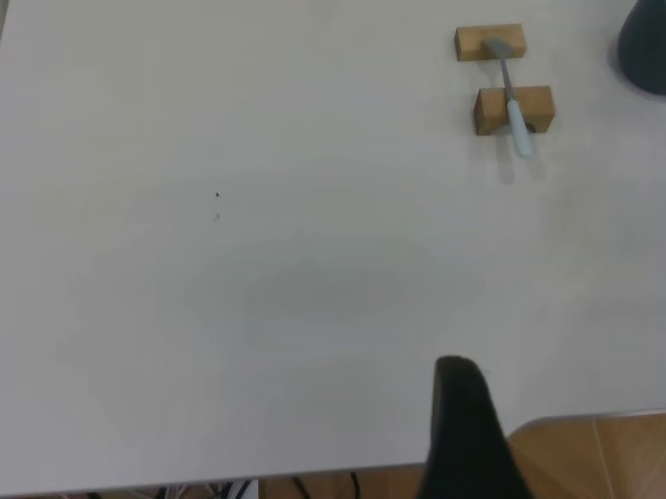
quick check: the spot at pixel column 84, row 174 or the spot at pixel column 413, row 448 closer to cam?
spot at pixel column 413, row 448
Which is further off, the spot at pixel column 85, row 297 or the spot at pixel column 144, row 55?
spot at pixel column 144, row 55
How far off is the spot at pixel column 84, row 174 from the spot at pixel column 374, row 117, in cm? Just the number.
26.1
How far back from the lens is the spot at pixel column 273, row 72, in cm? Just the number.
60.7
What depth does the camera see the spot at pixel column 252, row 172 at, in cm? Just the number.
55.9
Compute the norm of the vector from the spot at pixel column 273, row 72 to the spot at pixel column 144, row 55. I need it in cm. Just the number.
12.8
